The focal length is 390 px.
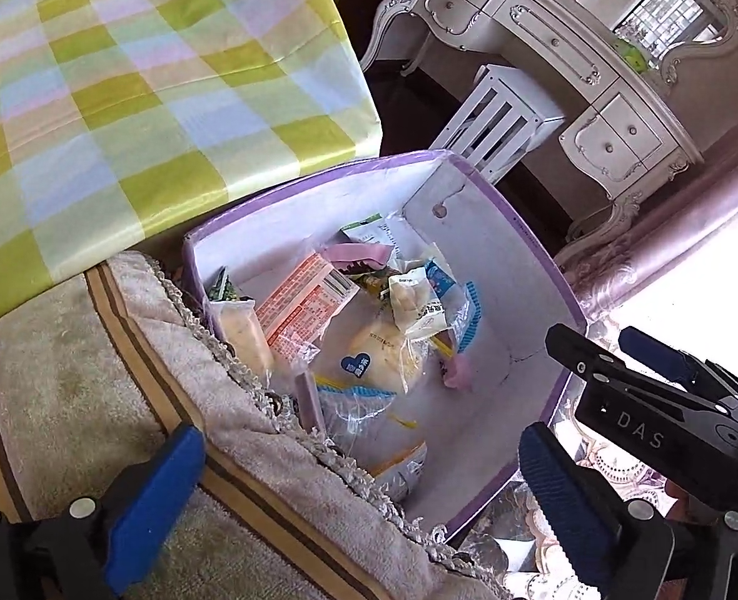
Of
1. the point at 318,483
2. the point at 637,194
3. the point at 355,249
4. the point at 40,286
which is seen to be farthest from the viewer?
the point at 637,194

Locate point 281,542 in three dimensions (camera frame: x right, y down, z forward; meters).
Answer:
(-0.025, 0.069, 0.093)

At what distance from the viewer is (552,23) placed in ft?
2.955

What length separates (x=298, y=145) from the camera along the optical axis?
0.818 ft

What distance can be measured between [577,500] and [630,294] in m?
1.217

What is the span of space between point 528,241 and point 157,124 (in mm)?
357

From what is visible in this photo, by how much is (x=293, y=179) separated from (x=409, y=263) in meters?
0.181

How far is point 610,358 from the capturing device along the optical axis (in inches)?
5.79

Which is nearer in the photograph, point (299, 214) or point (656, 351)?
point (656, 351)

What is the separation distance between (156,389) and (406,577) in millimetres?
104

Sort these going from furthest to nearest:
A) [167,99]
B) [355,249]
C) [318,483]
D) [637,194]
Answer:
[637,194], [355,249], [167,99], [318,483]

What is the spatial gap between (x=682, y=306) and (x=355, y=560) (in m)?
1.256

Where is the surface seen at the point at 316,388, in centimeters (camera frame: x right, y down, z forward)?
(-3.8, 6.4, 27.1)

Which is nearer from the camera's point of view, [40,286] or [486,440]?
[40,286]

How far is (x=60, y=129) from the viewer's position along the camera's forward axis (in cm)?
17.0

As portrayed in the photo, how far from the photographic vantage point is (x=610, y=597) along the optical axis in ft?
0.133

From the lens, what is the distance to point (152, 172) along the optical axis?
0.618 ft

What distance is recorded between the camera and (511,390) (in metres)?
0.381

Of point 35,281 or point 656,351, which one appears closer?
point 35,281

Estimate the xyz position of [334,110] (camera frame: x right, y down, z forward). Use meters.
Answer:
(-0.027, -0.154, 0.285)

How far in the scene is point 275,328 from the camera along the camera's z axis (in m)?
0.278

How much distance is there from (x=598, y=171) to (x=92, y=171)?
1319 mm

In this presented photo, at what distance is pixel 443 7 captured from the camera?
3.488 ft
